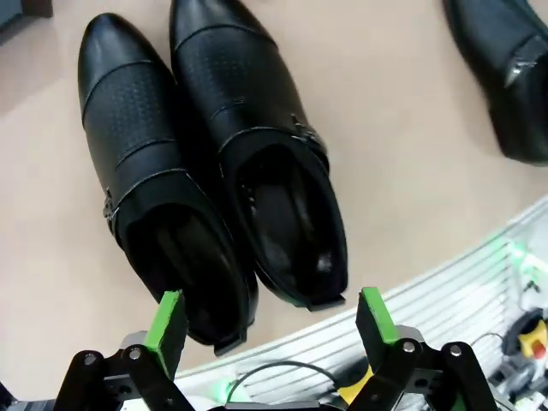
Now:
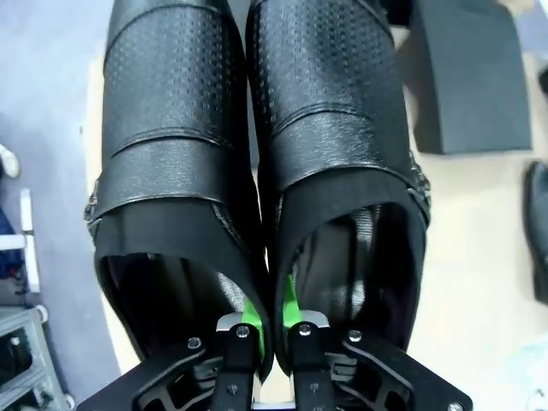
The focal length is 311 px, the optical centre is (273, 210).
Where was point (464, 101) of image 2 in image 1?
out of view
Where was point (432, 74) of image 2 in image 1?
out of view
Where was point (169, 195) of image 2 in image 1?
moved
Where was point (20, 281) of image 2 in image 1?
out of view
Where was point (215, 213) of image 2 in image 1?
moved
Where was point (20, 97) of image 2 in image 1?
out of view
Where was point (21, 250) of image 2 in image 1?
out of view
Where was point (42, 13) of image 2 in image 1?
out of view
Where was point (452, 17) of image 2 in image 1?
out of view
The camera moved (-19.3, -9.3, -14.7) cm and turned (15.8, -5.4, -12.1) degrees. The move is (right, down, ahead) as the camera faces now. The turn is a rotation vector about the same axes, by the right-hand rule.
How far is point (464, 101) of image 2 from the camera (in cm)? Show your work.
Same point in image 1: out of view, so can't triangulate
Estimated depth ~ 34.8 cm
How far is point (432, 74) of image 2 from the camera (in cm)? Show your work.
Same point in image 1: out of view, so can't triangulate
Estimated depth ~ 34.0 cm
